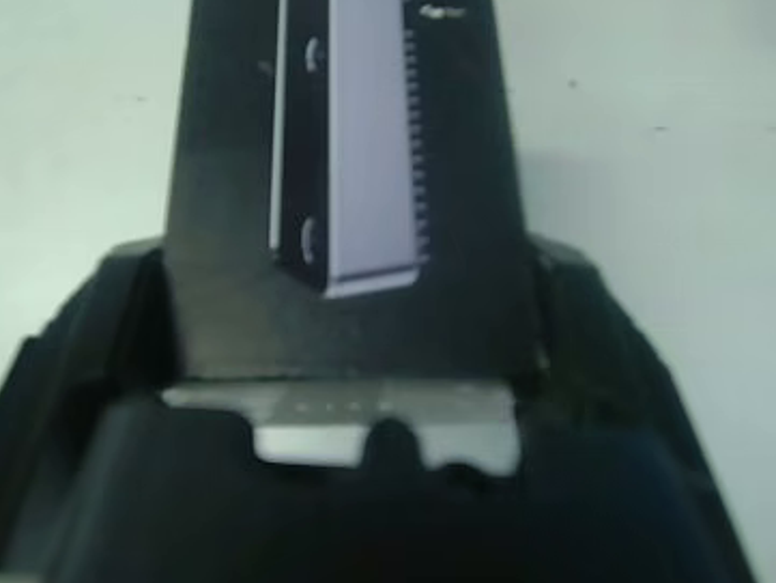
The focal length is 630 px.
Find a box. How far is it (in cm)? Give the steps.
Location: (347, 239)
Endpoints: (180, 126), (506, 111)
Apparent size = sqrt((506 - 180)^2 + (126 - 111)^2) = 326 px
True size ≈ 5.4 cm
Depth = focal length * true size / apparent size = 630 * 5.4 / 326 = 10.4 cm
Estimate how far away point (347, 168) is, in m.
0.101
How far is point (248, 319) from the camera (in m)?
0.094
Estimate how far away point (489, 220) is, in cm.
9.7
